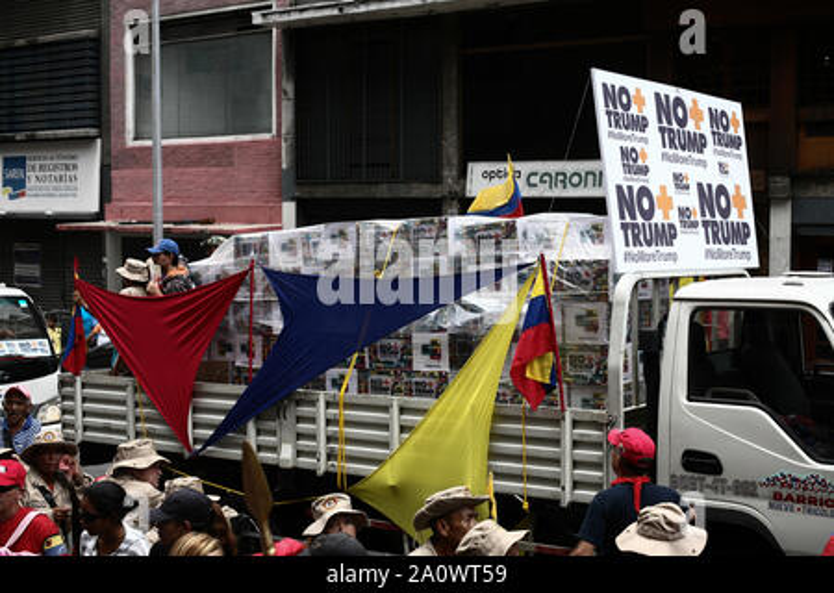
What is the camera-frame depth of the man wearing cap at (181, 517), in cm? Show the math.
Edges: (168, 493), (168, 555)
True span across the view ≈ 27.3 cm
Span in pixels = 555 - 493 = 62 px
Focal length ≈ 1020 px
Depth = focal length · true span / span in pixels = 1020 · 27.3 / 62 = 449.1 cm
